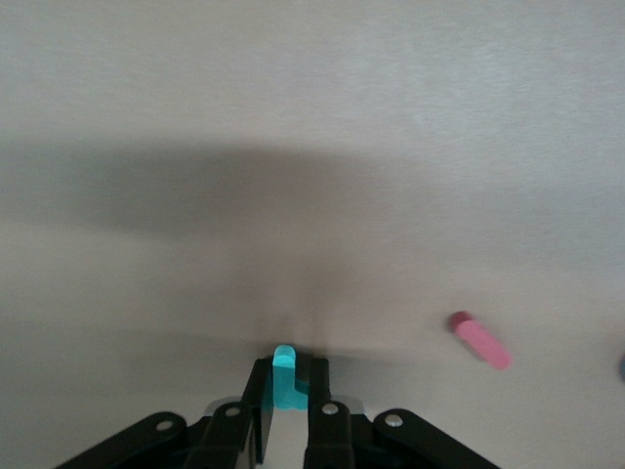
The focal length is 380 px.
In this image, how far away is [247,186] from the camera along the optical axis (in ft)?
0.460

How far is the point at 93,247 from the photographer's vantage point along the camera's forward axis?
0.482ft

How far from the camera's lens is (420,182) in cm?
14.0

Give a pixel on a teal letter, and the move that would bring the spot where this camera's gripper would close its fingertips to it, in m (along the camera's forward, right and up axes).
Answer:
(284, 379), offset (-0.016, -0.002, 0.007)

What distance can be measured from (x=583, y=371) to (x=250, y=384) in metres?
0.140

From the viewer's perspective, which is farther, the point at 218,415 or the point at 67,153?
the point at 67,153

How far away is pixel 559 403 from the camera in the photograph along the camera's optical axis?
164 mm

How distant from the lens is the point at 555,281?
0.491 feet

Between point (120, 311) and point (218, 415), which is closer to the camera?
point (218, 415)

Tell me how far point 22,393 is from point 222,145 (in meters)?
0.142

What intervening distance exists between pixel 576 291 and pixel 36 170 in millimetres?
214

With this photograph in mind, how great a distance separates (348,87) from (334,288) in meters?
0.075

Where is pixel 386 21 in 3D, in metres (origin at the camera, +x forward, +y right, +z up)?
(0.125, 0.024, 0.072)

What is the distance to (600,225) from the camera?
0.470 ft

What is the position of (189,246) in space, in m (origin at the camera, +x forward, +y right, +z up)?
(0.147, -0.049, -0.003)

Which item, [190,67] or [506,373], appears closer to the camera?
[190,67]

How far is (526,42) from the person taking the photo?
0.127 metres

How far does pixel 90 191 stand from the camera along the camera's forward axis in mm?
141
